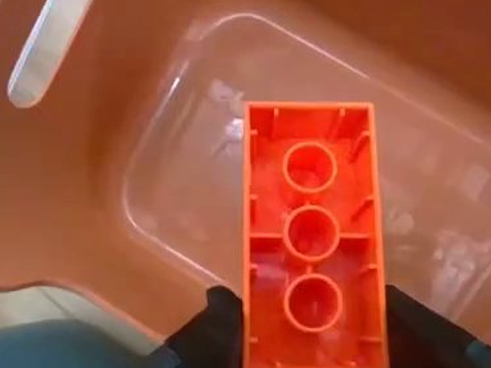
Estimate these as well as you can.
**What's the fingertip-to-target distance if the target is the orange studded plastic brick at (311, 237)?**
About 2.2 centimeters

